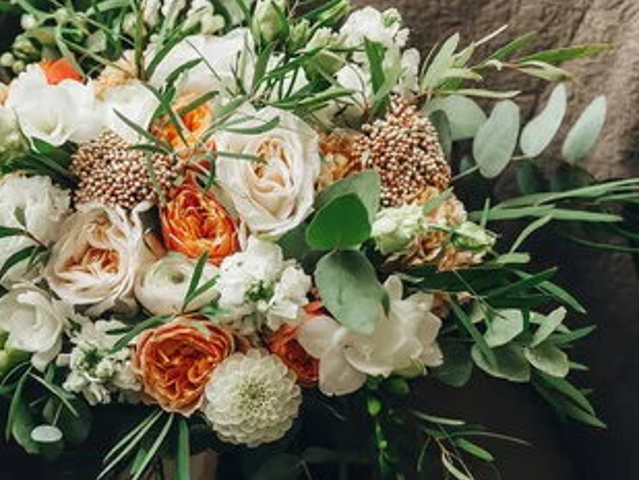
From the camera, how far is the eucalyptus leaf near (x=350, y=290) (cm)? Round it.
I'd estimate 103 centimeters.
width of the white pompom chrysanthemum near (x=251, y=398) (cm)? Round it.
Best guess: 6 centimeters.
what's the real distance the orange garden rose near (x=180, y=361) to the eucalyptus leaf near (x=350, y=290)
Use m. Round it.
Around 0.11 meters, point to point.
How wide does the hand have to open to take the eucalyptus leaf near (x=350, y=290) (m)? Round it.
Something like 0.03 meters.
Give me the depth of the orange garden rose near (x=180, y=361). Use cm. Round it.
The orange garden rose near (x=180, y=361) sits about 105 centimeters away.
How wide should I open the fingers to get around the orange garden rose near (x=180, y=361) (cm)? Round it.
Around 6 centimeters across.
